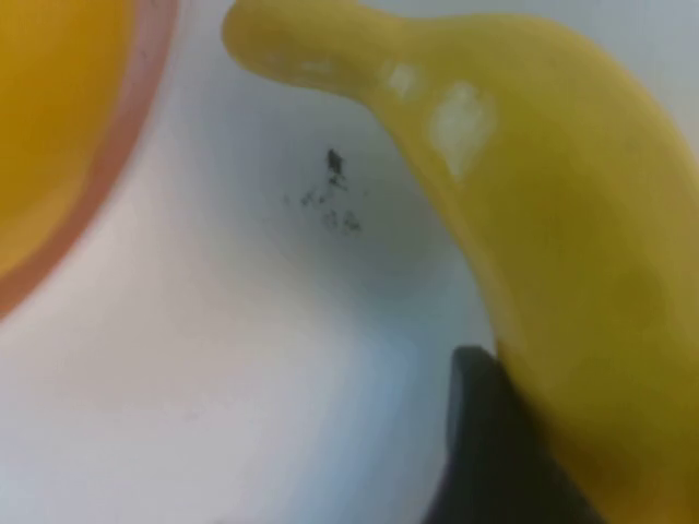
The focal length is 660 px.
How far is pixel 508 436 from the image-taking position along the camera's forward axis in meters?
0.085

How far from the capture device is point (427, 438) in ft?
0.477

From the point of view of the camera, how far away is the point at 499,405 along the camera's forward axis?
95 mm

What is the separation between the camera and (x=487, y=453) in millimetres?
81

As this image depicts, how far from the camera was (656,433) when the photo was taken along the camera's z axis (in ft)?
0.316

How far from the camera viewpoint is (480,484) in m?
0.074

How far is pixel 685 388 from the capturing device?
9.5 centimetres
